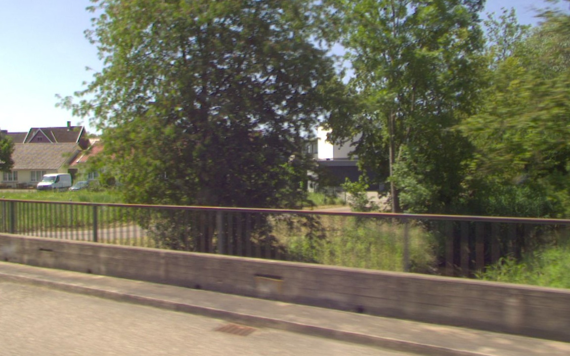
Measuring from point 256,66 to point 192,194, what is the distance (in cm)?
307

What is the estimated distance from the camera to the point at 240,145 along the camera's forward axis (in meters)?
10.4

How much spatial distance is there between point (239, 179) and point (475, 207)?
67.3ft

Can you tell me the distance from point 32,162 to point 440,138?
6347cm

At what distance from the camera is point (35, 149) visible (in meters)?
72.9

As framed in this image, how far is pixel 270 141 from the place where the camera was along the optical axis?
10954mm

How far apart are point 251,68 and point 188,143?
7.26 ft

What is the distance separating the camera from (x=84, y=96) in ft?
36.1

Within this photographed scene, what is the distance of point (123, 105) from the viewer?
11335 mm

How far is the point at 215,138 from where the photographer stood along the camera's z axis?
34.8 ft

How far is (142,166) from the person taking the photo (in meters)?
9.77

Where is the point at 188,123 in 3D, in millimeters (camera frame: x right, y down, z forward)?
(-2120, -1153, 10528)

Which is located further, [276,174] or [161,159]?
[276,174]

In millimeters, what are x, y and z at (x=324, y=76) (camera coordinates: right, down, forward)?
(926, -2331, 11600)

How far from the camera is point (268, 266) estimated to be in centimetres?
1441

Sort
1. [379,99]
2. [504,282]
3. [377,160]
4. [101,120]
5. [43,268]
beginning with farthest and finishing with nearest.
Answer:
[377,160] > [379,99] > [504,282] > [101,120] > [43,268]

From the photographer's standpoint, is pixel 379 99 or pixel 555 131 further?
pixel 379 99

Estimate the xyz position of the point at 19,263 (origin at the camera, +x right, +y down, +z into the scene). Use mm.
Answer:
(-4243, 1313, 7490)

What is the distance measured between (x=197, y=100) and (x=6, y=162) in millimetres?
56770

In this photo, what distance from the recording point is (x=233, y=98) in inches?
400

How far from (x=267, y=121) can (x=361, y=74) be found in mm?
16386

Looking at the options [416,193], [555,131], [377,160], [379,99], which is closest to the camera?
[555,131]
